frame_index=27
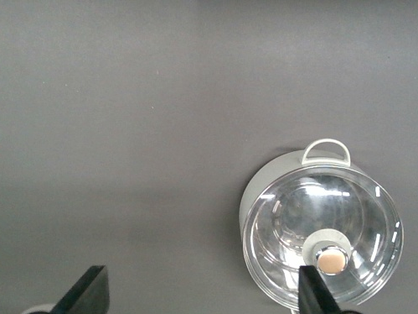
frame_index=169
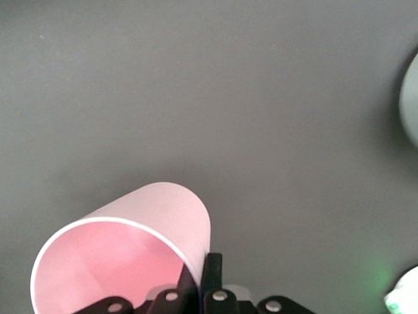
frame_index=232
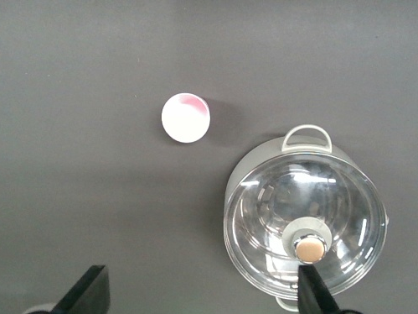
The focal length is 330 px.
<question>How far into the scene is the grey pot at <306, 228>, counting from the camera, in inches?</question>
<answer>17</answer>
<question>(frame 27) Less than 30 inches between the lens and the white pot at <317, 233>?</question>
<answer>yep</answer>
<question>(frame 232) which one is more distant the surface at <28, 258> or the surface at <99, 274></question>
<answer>surface at <28, 258></answer>
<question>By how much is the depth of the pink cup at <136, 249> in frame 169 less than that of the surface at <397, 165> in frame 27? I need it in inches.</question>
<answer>15</answer>
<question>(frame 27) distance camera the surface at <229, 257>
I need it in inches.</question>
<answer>25</answer>
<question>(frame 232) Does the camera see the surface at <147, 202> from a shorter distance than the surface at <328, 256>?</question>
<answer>nope</answer>
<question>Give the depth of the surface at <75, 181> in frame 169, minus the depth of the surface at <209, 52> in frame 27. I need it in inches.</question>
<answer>4</answer>
